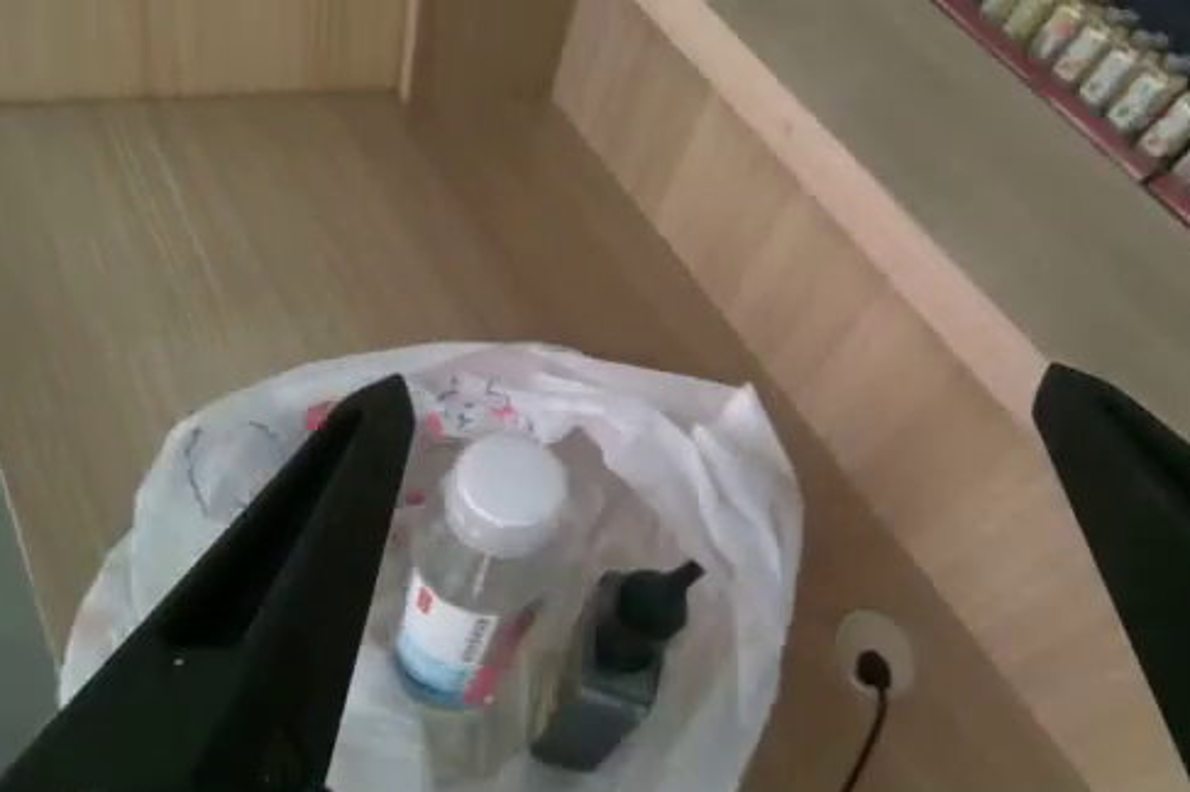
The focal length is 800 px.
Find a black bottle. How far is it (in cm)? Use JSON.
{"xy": [597, 700], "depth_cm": 33.5}
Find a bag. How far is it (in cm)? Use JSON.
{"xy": [663, 438], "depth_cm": 38.9}
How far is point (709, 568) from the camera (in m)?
0.370
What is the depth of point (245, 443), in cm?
37.9
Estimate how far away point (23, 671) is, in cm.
92.3
